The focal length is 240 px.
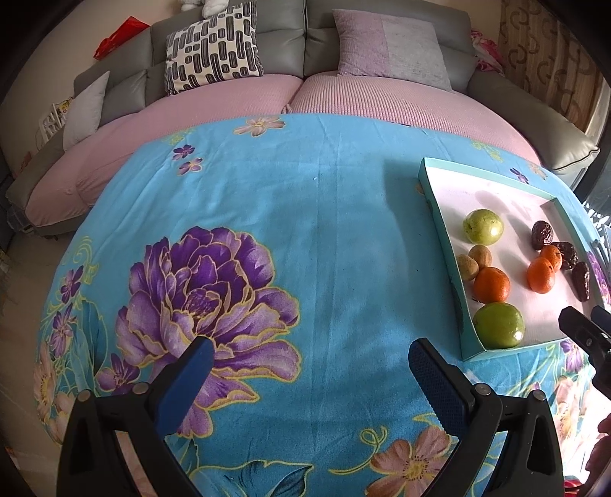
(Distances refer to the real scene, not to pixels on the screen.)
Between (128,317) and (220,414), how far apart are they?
129 mm

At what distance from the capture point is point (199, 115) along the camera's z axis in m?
0.433

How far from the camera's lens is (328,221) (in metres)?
0.223

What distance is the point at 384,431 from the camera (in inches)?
4.89

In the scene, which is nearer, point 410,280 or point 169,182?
point 410,280

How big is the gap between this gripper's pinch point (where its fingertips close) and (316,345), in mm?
37

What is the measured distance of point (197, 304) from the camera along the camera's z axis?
7.04 inches

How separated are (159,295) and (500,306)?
0.288 metres

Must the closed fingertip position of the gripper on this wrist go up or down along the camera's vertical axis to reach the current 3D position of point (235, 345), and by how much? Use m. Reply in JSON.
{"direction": "down", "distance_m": 0.021}

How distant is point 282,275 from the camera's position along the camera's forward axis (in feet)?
0.631

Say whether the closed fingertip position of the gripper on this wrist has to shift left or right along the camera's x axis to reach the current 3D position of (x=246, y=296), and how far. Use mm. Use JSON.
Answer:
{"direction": "left", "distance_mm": 50}

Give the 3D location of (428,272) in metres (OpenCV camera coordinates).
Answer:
(0.105, 0.003, 0.190)

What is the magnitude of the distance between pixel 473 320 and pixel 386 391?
0.288ft

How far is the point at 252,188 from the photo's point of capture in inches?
9.99

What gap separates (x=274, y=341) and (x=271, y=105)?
1.747 feet

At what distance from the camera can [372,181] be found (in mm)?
257

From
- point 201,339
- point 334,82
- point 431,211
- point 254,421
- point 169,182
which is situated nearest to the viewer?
point 201,339

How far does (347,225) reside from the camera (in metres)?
0.220

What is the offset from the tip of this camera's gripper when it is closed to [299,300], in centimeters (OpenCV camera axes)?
(-0.8, -1.1, 5.0)

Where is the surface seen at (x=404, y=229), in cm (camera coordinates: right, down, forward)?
(9.4, -3.9, 21.6)

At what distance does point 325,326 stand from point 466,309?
108 millimetres

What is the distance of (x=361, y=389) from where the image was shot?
143 mm

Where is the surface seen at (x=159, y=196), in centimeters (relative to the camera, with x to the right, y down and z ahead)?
(-20.0, -9.8, 25.5)

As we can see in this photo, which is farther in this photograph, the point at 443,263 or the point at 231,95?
the point at 231,95

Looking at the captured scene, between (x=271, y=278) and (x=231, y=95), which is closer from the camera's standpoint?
(x=271, y=278)

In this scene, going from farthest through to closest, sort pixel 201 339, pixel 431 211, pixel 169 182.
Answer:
pixel 169 182 > pixel 431 211 > pixel 201 339

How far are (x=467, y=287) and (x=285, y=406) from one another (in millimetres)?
181
